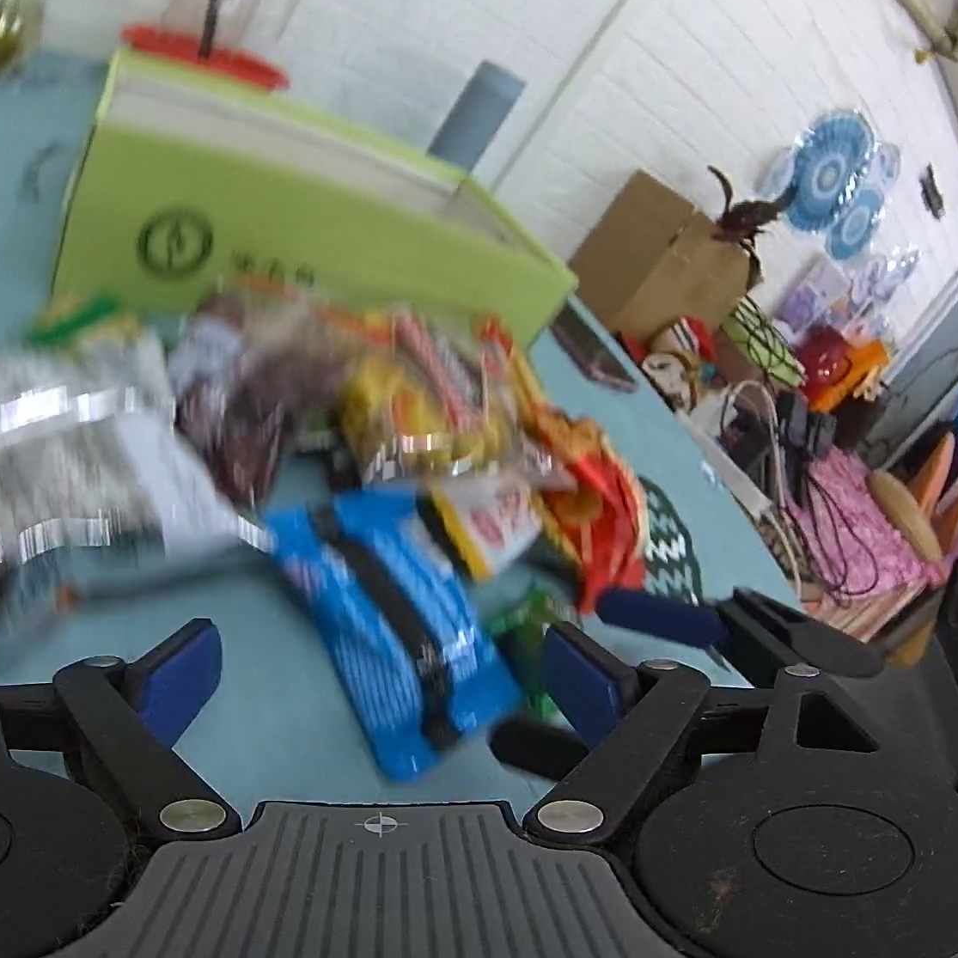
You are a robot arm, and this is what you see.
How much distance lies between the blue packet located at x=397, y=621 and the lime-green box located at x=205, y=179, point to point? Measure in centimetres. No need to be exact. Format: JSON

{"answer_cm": 20}

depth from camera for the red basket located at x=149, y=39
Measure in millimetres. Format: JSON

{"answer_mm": 501}

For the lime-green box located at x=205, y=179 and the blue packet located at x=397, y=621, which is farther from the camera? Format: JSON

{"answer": "lime-green box"}

